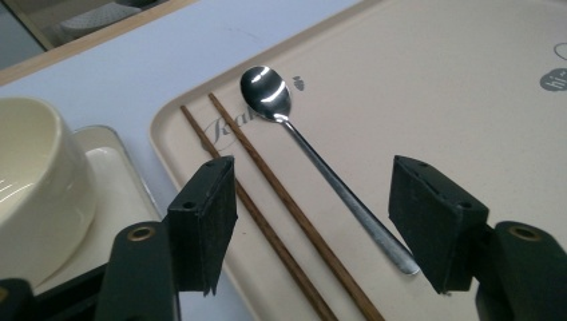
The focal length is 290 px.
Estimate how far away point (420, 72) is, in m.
0.236
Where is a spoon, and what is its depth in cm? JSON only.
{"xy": [265, 90], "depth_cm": 22.2}
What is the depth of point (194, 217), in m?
0.069
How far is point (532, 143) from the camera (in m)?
0.184
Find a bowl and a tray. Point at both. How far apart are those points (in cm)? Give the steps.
Bowl: pixel (48, 190), depth ≈ 13.1 cm
Tray: pixel (424, 79), depth ≈ 23.1 cm
Gap in the image plane ≈ 23.3 cm
Depth gap = 23.1 − 13.1 = 10.0 cm
Straight-line distance = √(gap in the image plane² + depth gap²) = √(23.3² + 10.0²) = 25.4 cm
